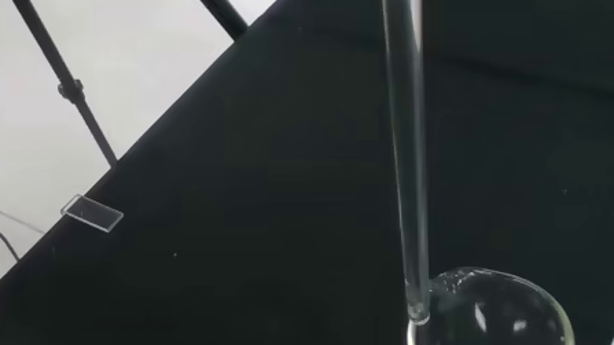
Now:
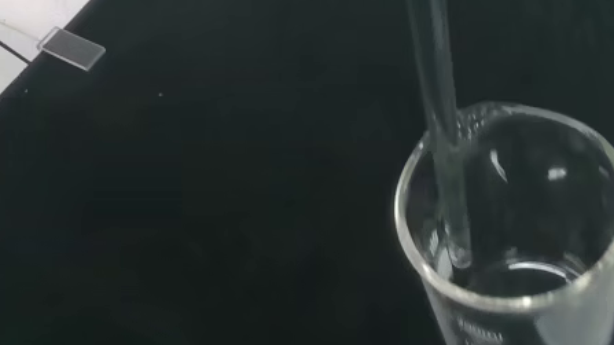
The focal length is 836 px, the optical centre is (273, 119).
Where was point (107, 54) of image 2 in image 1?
[125, 218]
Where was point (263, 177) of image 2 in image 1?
[269, 326]
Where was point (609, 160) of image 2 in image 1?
[558, 314]
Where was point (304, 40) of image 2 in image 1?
[296, 213]
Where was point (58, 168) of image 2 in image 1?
[87, 316]
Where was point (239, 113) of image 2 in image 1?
[246, 272]
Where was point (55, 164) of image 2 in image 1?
[84, 312]
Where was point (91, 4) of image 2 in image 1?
[108, 175]
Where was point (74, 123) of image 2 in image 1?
[100, 277]
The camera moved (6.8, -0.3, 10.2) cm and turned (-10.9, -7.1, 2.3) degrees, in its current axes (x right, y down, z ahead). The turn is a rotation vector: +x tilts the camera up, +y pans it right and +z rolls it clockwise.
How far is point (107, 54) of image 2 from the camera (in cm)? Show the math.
Match in image 1: (125, 218)
Lens distortion: small
Corrected for the turn = (125, 218) rotated by (10.9, 7.1, -2.3) degrees = (232, 62)
Shift in x = 232 − 107 = 125 px
Pixels from centre = 232 − 273 = -41 px
Depth = (focal length × move right − pixels from centre × move ahead) / shift = (836 × 6.8 − (-41) × 10.2) / 125 = (5684.8 − (-418.2)) / 125 = 6103 / 125 = 48.8 cm
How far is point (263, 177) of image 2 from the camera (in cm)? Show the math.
Match in image 1: (269, 326)
Lens distortion: small
Corrected for the turn = (269, 326) rotated by (10.9, 7.1, -2.3) degrees = (377, 162)
Shift in x = 377 − 263 = 114 px
Pixels from centre = 377 − 273 = 104 px
Depth = (focal length × move right − pixels from centre × move ahead) / shift = (836 × 6.8 − 104 × 10.2) / 114 = (5684.8 − 1060.8) / 114 = 4624 / 114 = 40.6 cm
